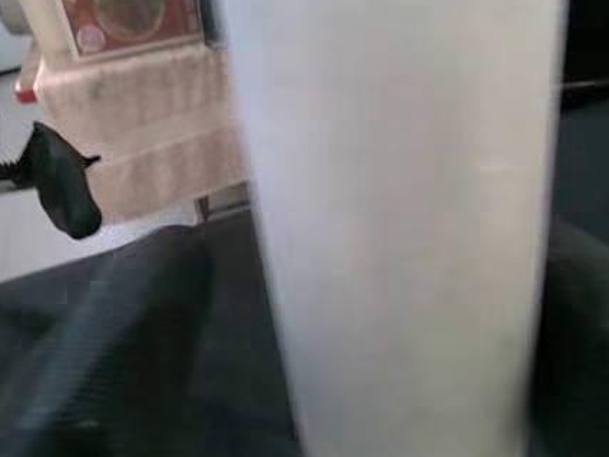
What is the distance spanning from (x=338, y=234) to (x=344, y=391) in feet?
0.074

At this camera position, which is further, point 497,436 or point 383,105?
point 497,436

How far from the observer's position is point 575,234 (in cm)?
8.0

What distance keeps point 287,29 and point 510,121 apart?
25 millimetres

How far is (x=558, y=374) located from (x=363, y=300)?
0.026 m

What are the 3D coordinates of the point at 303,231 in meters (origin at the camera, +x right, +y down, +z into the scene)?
(0.000, 0.000, 0.066)

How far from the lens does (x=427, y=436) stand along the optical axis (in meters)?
0.075

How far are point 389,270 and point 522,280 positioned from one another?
1.6cm

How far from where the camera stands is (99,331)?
0.220ft

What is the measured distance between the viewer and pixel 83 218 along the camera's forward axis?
8.47 inches

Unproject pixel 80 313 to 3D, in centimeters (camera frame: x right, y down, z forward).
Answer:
(-2.7, 1.0, 7.0)

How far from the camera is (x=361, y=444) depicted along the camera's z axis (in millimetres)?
78

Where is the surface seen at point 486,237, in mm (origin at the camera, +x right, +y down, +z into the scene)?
(20, 1, 63)

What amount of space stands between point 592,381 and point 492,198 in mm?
24

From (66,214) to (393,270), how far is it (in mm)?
184

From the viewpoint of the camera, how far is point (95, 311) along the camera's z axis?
0.229 feet

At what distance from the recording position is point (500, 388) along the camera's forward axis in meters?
0.074

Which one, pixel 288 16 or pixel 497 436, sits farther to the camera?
pixel 497 436

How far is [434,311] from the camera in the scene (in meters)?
0.066

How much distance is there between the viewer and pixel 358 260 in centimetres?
6.4
